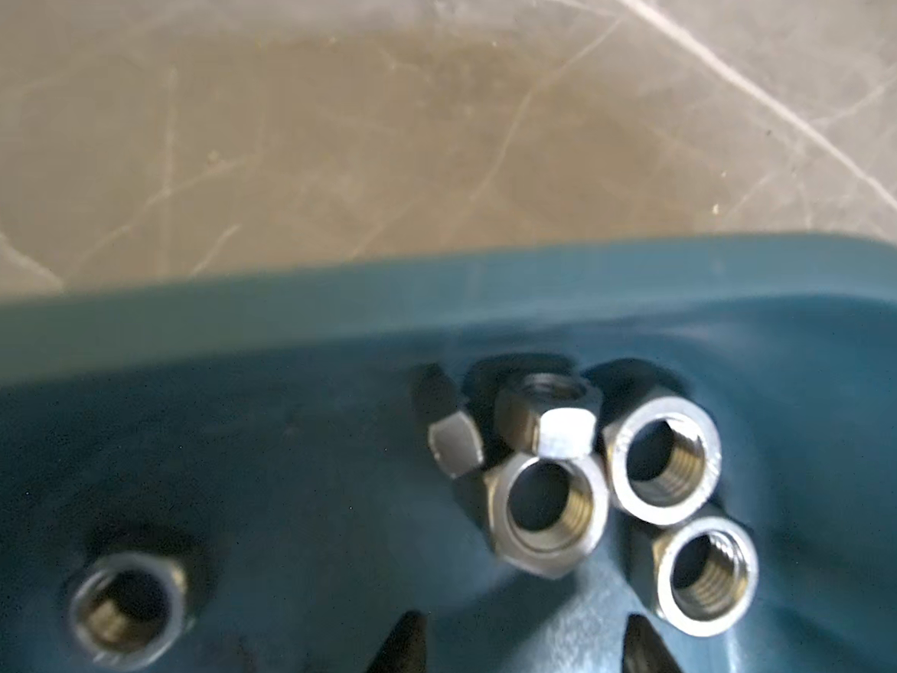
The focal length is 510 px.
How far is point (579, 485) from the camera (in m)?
0.100
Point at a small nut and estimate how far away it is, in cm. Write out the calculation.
Pixel: (545, 552)
Opposite edges: (484, 515), (607, 515)
Apparent size = 607 - 484 = 123 px
Actual size ~ 2.3 cm
Depth = focal length * actual size / apparent size = 510 * 2.3 / 123 = 9.5 cm
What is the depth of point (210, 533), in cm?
9.3
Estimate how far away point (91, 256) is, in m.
0.093
